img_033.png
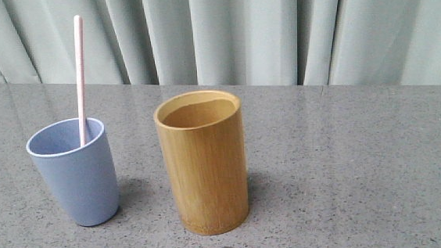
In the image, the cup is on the left.
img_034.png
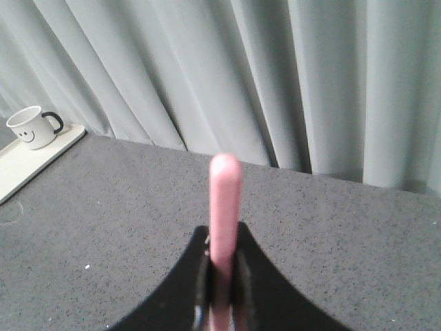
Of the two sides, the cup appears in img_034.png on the left.
